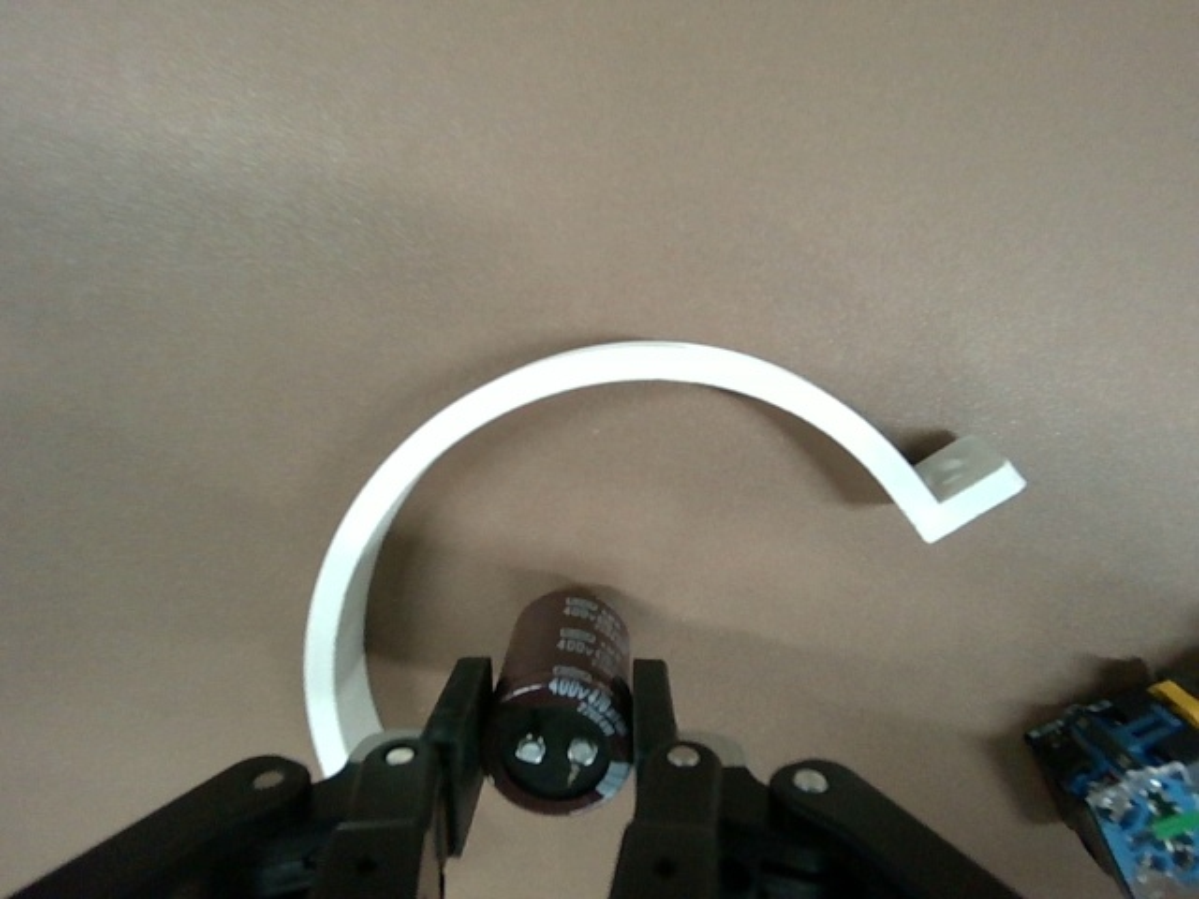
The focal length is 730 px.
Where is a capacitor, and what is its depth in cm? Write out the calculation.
Pixel: (559, 720)
Edge pixels: (493, 701), (630, 701)
Apparent span = 630 − 493 = 137 px
True span ≈ 2.7 cm
Distance from the camera = focal length × true span ÷ apparent span = 730 × 2.7 ÷ 137 = 14.4 cm
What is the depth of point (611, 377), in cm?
15.5
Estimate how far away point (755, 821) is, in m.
0.109
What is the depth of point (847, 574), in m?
0.188
